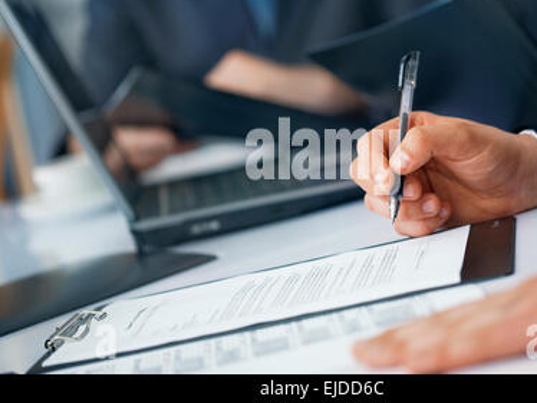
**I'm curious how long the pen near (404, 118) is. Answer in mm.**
Probably 128 mm.

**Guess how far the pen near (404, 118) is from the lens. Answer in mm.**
It's roughly 648 mm from the lens.

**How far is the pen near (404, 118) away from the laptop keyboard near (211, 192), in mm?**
Around 320 mm.

